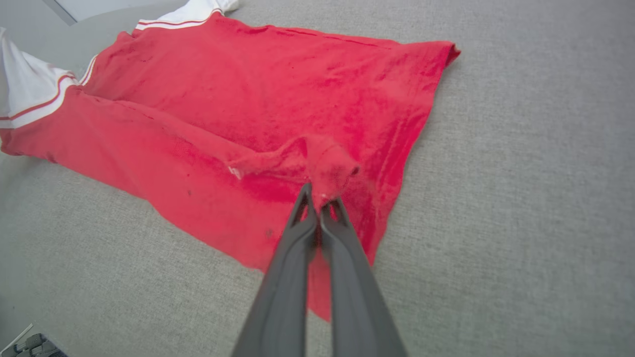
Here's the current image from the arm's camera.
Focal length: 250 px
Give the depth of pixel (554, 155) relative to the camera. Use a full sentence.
In this image, the depth of pixel (554, 155) is roughly 15.6 cm.
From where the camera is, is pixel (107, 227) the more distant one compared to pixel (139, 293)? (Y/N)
Y
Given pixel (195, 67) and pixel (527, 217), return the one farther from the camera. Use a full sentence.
In this photo, of pixel (195, 67) and pixel (527, 217), the more distant one is pixel (195, 67).
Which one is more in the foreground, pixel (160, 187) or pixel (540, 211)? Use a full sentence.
Between pixel (540, 211) and pixel (160, 187), the nearer to the camera turns out to be pixel (540, 211).
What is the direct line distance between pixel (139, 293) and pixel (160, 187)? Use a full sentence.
The distance from pixel (139, 293) to pixel (160, 187) is 8.3 cm.
